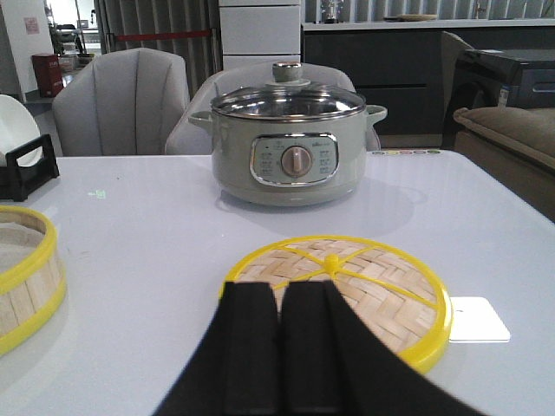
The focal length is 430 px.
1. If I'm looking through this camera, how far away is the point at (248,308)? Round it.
Approximately 0.10 m
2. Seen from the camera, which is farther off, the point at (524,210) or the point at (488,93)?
The point at (488,93)
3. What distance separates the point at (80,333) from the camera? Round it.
Approximately 0.39 m
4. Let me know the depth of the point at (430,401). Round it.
Approximately 0.07 m
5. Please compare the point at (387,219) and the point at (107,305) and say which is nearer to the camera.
The point at (107,305)
